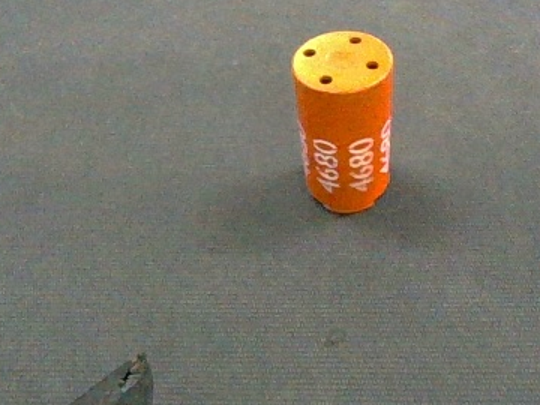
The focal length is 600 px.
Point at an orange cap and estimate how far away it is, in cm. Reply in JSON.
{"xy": [341, 68], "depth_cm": 25.2}
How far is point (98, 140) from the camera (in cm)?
34.5
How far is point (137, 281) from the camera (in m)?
0.281
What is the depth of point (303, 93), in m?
0.251
